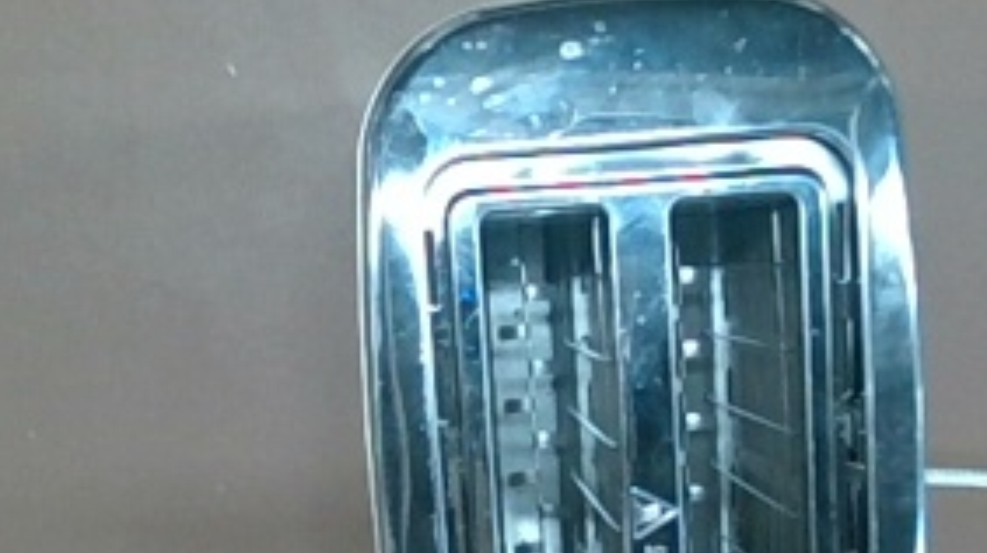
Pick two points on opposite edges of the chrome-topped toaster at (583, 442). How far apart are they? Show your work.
Actual size ≈ 15.5 cm
Endpoints: (371, 457), (923, 418)
Apparent size = √((923 − 371)² + (457 − 418)²) = 553 px
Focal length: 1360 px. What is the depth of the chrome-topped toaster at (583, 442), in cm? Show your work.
Depth = focal length × actual size ÷ apparent size = 1360 × 15.5 ÷ 553 = 38.1 cm
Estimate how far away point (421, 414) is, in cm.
37.8
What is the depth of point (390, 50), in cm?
54.4
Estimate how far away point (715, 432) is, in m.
0.47
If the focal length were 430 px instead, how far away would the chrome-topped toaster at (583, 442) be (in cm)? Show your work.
Depth = focal length × actual size ÷ apparent size = 430 × 15.5 ÷ 553 = 12.1 cm
